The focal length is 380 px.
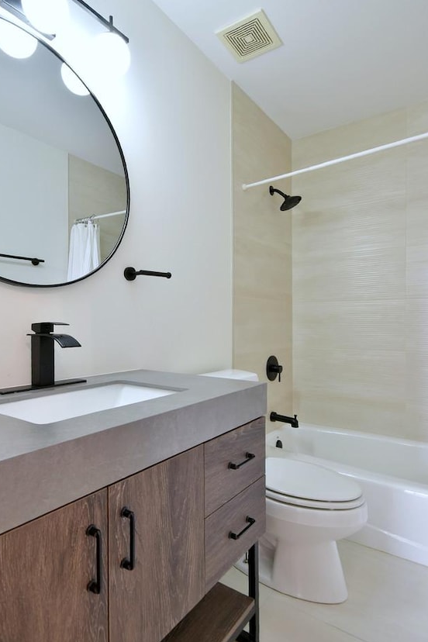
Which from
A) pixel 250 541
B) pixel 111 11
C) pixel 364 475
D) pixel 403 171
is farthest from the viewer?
pixel 403 171

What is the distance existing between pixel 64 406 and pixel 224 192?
1.41 meters

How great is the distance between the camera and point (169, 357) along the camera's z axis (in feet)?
5.35

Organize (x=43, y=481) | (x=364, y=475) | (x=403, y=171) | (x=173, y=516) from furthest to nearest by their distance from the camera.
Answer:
1. (x=403, y=171)
2. (x=364, y=475)
3. (x=173, y=516)
4. (x=43, y=481)

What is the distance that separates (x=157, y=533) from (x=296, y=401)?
211cm

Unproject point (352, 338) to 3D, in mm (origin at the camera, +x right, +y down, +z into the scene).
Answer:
(930, 114, 2546)

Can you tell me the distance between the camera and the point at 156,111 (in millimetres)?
1551

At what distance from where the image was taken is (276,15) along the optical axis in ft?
5.34

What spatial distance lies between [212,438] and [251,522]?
38cm

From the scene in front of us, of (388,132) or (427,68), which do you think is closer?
(427,68)

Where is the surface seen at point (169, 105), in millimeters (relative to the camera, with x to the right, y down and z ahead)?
(-196, -946, 1626)

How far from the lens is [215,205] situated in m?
1.94

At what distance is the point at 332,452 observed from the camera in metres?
2.45

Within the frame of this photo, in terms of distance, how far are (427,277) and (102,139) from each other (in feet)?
6.49

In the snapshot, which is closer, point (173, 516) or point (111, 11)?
point (173, 516)

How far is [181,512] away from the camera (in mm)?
854

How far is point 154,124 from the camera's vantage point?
5.06 ft

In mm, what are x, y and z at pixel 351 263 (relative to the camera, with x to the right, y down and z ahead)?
(930, -394, 2544)

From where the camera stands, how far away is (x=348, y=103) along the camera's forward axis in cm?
231

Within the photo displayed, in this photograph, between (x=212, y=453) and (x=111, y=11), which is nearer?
(x=212, y=453)

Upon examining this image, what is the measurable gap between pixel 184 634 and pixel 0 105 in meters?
1.64

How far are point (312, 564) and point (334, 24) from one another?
7.66 ft

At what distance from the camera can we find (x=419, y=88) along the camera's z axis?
217cm
